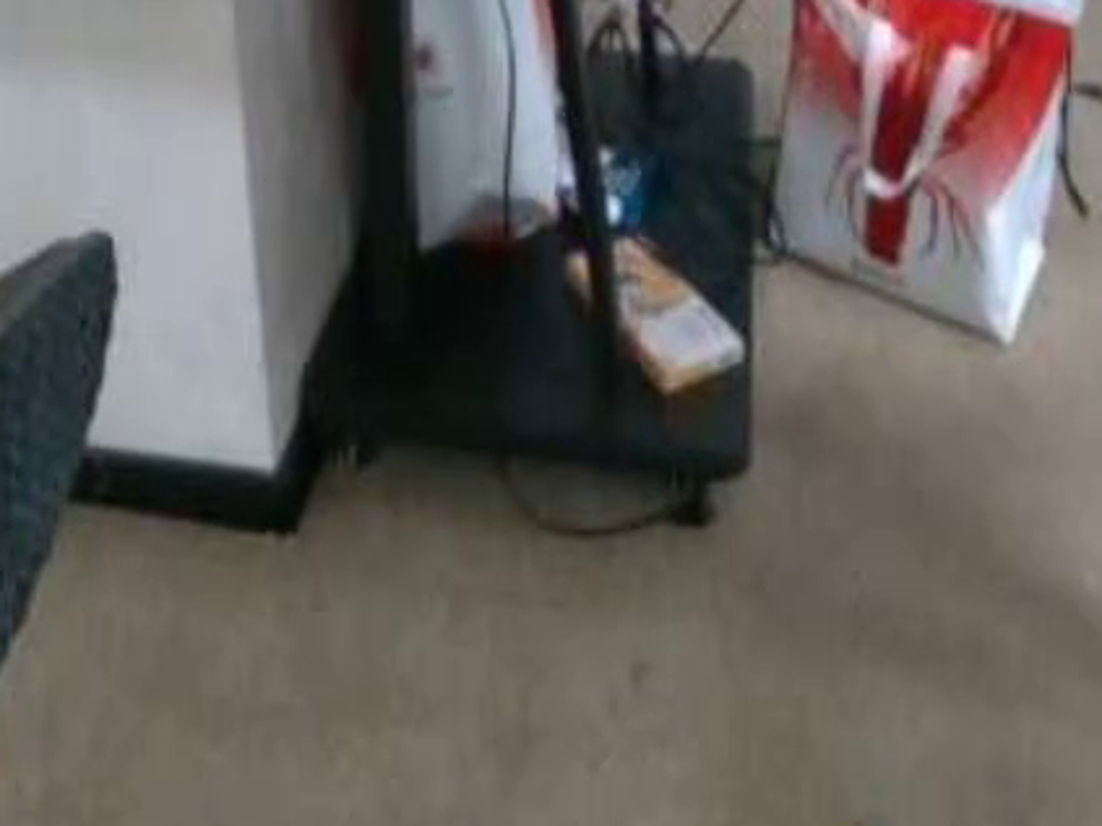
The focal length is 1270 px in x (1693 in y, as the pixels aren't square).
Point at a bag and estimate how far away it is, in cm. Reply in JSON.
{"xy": [928, 82], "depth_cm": 131.0}
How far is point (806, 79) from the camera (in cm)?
140.7
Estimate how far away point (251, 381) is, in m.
1.10
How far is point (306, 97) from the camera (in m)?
1.14
